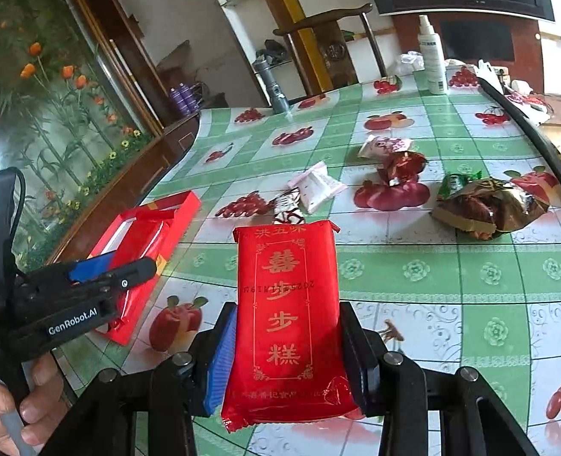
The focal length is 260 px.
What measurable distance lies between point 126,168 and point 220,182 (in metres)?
1.054

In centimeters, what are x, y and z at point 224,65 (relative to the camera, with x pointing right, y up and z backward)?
(-39.7, 114.9, -157.9)

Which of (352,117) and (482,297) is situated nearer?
(482,297)

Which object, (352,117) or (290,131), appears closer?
(352,117)

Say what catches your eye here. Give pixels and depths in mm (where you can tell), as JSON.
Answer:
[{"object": "grey torch", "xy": [275, 87], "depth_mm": 620}, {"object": "red box", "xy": [179, 211]}, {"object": "white spray bottle", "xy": [431, 57], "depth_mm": 376}, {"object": "green checked fruit cloth", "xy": [439, 275], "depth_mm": 185}]

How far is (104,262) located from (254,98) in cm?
176.9

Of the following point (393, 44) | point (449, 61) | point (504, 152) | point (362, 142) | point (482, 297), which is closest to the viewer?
point (482, 297)

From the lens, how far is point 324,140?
43.3 cm

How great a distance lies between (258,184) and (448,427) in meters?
0.386

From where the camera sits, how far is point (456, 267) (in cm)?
18.2

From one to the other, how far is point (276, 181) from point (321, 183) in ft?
0.321

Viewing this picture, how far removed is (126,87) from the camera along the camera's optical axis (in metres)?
1.212

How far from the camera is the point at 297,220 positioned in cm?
28.7

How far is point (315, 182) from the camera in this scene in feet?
1.036

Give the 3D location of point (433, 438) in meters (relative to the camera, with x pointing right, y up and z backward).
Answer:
(0.095, -0.130, -0.103)

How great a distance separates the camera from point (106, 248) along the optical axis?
1.590 ft

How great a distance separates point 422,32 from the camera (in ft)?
1.152

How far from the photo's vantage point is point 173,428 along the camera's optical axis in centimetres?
4.4
